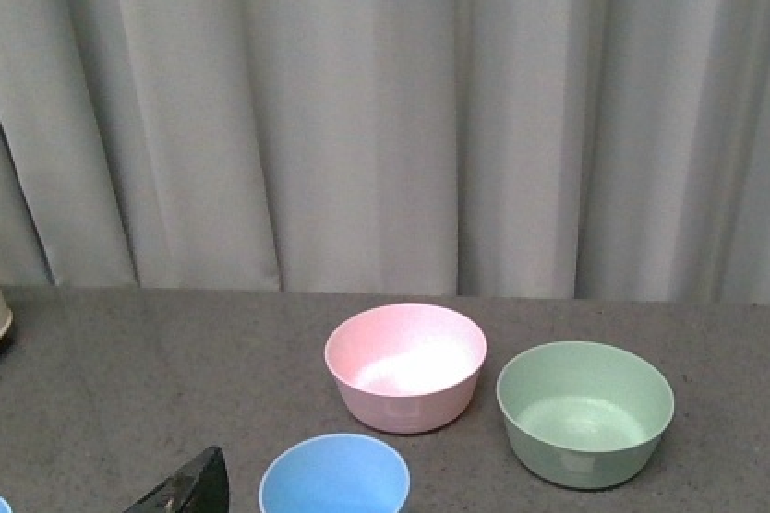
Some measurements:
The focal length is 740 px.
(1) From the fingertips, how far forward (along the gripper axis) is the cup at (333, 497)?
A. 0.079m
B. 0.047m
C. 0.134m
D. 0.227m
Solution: D
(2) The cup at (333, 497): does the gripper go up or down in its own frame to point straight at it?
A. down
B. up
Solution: A
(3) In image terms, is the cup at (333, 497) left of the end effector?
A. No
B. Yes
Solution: B
